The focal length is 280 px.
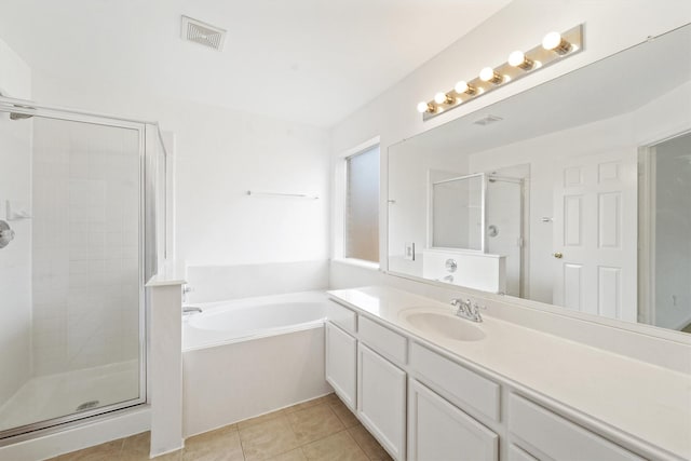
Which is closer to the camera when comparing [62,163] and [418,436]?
[418,436]

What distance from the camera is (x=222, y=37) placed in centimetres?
167

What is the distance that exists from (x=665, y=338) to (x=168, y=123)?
3321 millimetres

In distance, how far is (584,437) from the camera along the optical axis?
2.30ft

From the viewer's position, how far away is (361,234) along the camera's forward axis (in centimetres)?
301

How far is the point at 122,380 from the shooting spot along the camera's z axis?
195 centimetres

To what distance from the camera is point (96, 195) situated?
6.86ft

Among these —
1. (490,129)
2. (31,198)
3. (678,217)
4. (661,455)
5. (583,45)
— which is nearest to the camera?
(661,455)

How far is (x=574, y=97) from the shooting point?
1202 millimetres

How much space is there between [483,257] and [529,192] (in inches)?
16.6

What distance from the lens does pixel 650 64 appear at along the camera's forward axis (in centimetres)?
101

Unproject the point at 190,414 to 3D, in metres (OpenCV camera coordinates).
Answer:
(-0.95, 1.13, 1.70)

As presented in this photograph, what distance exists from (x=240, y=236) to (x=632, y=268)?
2.76 meters

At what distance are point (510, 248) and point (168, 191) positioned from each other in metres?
2.66

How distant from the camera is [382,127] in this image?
236cm

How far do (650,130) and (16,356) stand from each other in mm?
3593

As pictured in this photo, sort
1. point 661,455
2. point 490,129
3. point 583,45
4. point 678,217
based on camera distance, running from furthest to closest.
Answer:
point 490,129 → point 583,45 → point 678,217 → point 661,455

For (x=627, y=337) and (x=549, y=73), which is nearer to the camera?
(x=627, y=337)

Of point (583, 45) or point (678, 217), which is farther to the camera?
point (583, 45)

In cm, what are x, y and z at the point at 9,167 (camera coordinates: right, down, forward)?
(-214, -40, 176)

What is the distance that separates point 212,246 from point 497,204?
2.42 m

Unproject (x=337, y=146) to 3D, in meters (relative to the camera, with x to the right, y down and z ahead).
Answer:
(-0.09, -0.94, 3.09)

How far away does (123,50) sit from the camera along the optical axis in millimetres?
1810
